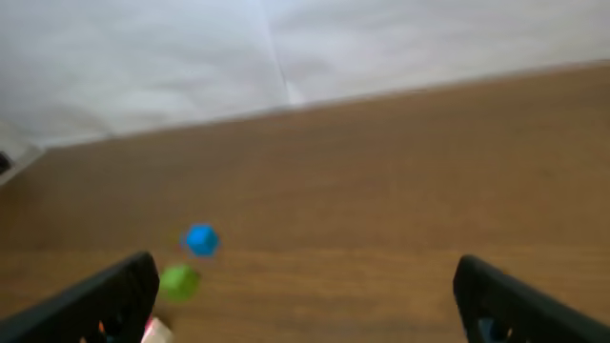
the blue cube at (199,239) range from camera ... 372 mm.
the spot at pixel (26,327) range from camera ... 60 mm.
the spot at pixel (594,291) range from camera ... 241 mm.
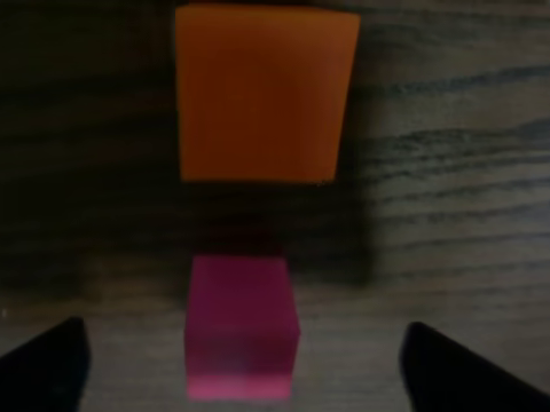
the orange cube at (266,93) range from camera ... 58 mm.
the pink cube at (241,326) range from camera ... 81 mm.
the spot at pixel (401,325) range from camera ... 122 mm.
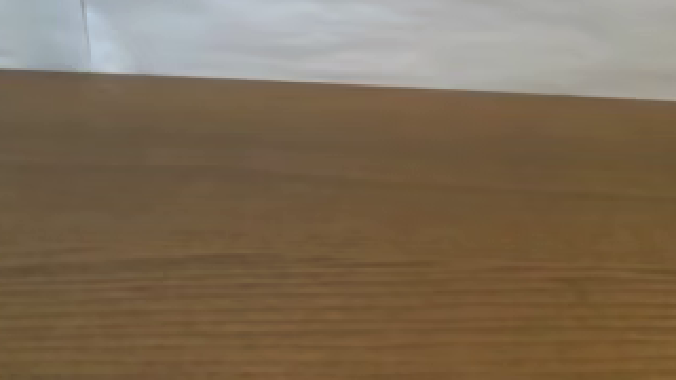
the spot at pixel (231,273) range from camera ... 403 mm.
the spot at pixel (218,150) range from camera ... 529 mm.
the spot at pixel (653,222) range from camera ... 465 mm.
